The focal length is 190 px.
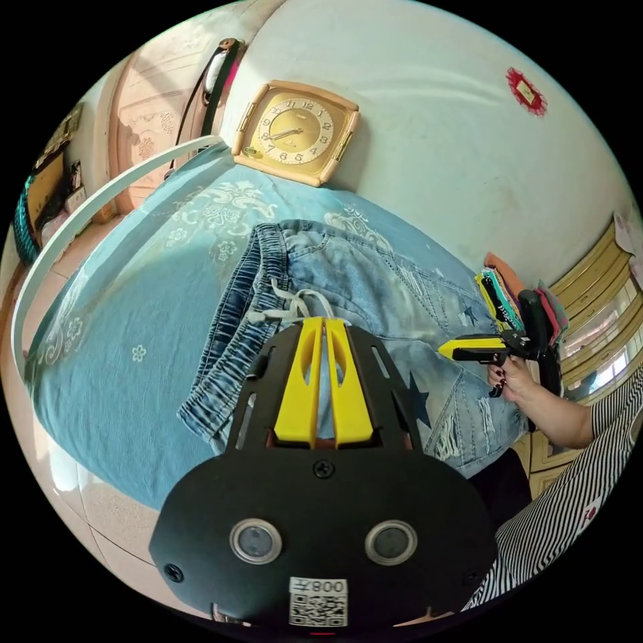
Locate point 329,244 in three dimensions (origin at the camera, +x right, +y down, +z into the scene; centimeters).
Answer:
(1.3, -20.5, 43.9)

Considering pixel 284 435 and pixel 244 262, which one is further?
pixel 244 262

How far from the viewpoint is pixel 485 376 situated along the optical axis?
52.7cm

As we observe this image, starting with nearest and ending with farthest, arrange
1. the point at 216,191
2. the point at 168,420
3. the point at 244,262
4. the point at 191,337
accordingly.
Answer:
the point at 168,420
the point at 191,337
the point at 244,262
the point at 216,191

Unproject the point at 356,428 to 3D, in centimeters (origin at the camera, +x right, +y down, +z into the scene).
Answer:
(1.2, 3.8, 6.4)

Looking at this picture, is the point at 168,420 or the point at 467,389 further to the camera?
the point at 467,389

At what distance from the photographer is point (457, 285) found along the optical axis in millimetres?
785

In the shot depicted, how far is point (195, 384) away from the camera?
8.92 inches

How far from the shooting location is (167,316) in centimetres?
25.2

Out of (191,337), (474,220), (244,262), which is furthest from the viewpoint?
(474,220)

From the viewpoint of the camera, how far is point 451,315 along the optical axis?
2.048ft

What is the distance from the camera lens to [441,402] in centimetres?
39.5

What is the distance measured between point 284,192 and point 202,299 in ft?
1.68

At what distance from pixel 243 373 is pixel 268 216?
44.7 cm

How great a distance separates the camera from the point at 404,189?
75.2 centimetres

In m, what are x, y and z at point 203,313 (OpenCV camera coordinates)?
(-0.207, -0.023, 0.283)

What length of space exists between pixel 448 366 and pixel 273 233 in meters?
0.56

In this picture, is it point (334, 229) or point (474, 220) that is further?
point (474, 220)

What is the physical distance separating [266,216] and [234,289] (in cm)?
29.8

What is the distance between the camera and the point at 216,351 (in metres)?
0.25

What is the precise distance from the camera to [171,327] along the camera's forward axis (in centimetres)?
24.8

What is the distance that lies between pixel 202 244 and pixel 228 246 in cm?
6.1

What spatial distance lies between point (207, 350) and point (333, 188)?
84.7 centimetres
